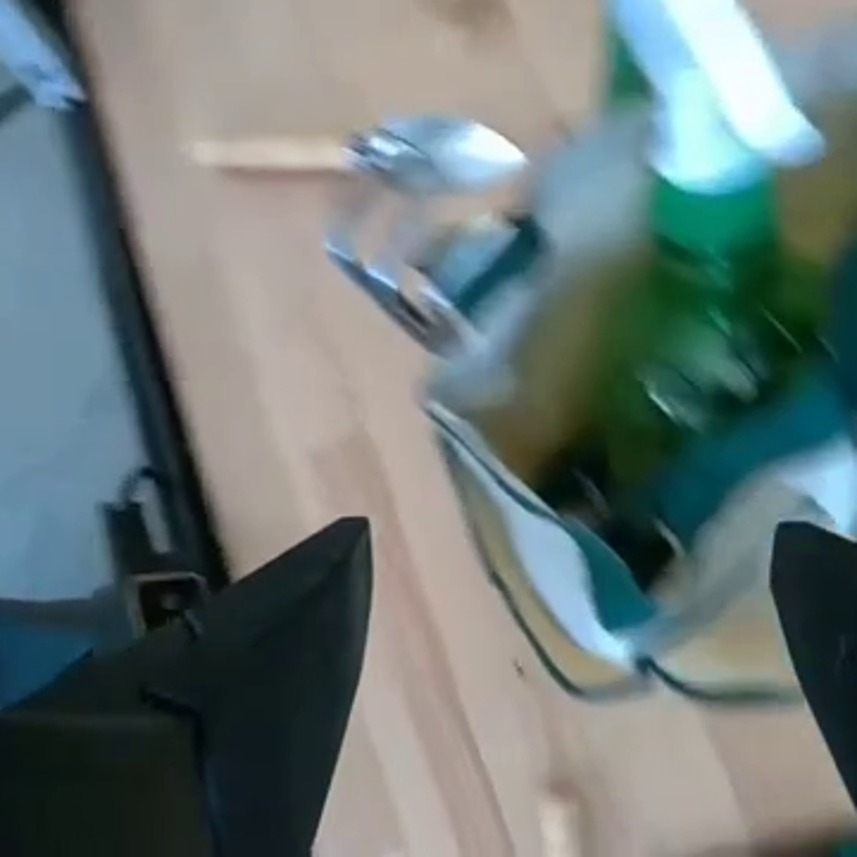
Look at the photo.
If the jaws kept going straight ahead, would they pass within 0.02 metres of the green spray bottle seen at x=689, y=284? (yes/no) No.
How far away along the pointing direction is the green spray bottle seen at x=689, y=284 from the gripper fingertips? About 11.7 centimetres.
